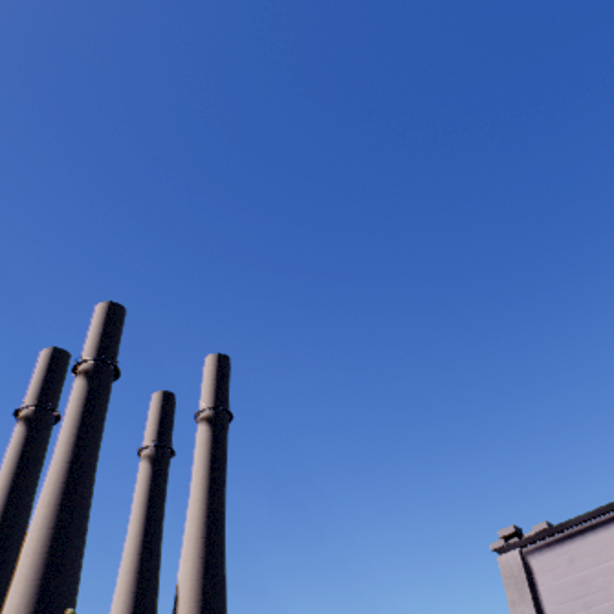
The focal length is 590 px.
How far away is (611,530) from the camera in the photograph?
45.6 ft

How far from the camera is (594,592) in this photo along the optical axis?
13614 mm

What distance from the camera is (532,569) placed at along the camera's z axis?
15.0 meters

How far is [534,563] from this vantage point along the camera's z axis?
49.4 ft

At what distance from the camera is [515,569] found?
15.2 metres

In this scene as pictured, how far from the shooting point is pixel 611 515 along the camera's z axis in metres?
14.0

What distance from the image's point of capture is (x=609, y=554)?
13.7 metres

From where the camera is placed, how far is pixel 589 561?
13998mm

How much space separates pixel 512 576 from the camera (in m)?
15.2
